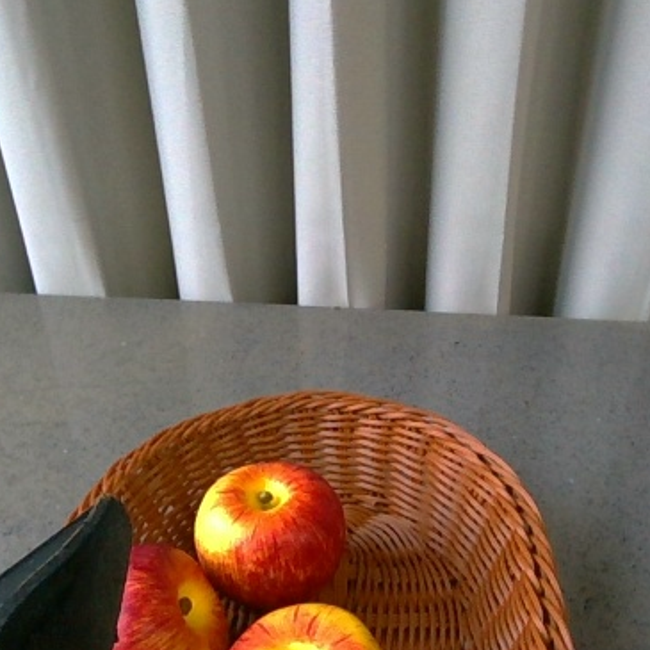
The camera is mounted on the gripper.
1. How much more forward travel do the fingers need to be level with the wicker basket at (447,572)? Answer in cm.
20.3 cm
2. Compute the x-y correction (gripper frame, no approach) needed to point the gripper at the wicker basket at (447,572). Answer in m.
right by 0.047 m; down by 0.217 m
